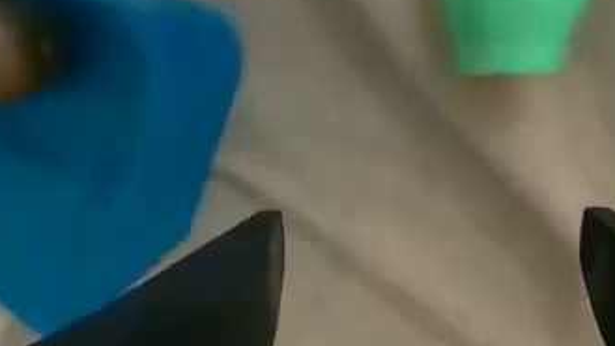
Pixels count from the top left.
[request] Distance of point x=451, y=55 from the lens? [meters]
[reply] 0.206
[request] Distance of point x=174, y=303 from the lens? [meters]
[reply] 0.074
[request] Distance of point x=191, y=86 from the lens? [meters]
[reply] 0.215
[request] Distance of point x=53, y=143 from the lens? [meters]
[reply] 0.299
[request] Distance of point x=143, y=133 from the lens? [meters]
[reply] 0.200
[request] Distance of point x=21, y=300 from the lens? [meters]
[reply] 0.240
